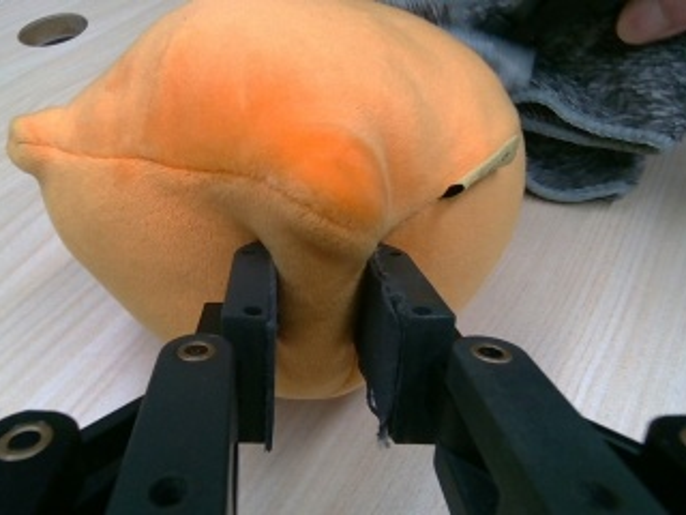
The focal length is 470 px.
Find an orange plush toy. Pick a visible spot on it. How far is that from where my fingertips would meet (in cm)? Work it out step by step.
Where the fingertips would meet: at (318, 288), depth: about 11.4 cm
Orange plush toy: at (273, 183), depth: about 8.7 cm
Forward = object depth - fingertip depth = 8.7 - 11.4 = -2.7 cm
Right of the fingertips: about -1.1 cm
Down from the fingertips: about -2.1 cm
Total distance = sqrt(forward^2 + right^2 + down^2) = sqrt((-2.7)^2 + (-1.1)^2 + (-2.1)^2) = 3.6 cm
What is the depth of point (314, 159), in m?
0.085
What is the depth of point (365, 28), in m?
0.116
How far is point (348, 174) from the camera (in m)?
0.084
